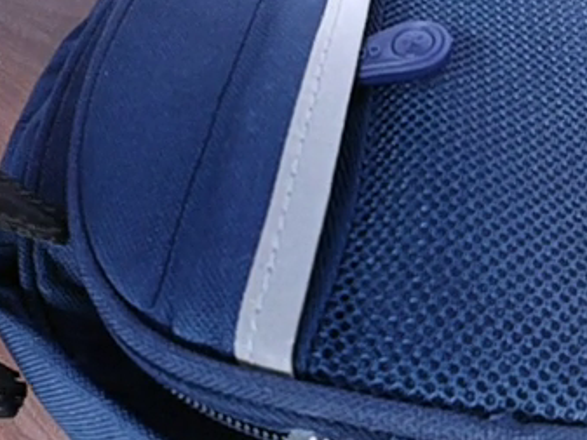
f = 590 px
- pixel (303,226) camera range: 0.09 metres
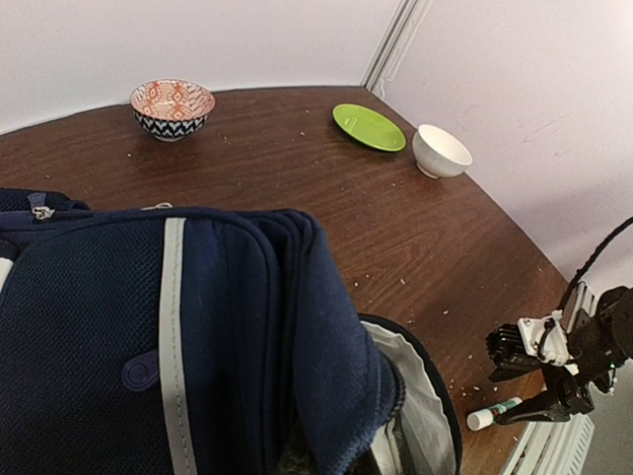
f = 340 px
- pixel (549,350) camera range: 0.24 metres
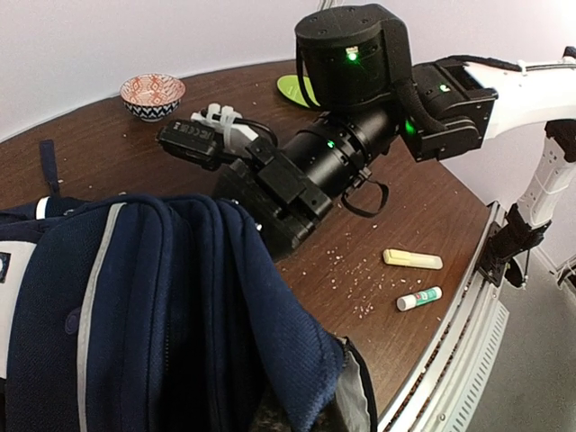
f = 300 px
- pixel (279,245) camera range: 0.18 metres
